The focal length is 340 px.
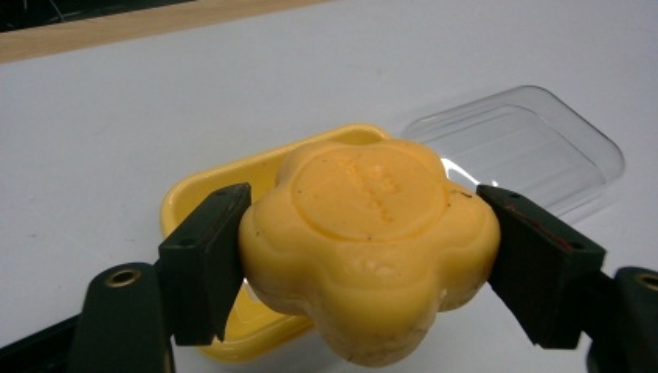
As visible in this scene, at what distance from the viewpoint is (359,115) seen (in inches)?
10.02

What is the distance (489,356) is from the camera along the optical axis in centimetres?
16.2

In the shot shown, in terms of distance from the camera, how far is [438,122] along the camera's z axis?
254mm

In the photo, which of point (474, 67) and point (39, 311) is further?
point (474, 67)

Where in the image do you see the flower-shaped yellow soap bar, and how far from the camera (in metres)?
(368, 243), 0.067 metres

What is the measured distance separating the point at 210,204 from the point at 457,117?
224 mm

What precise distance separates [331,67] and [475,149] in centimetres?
13.5

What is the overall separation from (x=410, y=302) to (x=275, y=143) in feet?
0.614

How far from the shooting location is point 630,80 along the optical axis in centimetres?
29.9

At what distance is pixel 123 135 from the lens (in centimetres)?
23.1

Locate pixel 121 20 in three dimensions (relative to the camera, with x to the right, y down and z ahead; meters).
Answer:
(-0.207, -0.165, 0.333)

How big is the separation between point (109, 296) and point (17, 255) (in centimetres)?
17.7

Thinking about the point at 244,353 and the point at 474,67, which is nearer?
the point at 244,353

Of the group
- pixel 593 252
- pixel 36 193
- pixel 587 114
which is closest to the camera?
pixel 593 252

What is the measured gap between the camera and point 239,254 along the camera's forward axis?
0.079 m

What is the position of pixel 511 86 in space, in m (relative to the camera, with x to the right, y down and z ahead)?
(0.154, -0.085, 0.284)

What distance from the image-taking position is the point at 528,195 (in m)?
0.220

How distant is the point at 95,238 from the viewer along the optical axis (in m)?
0.187
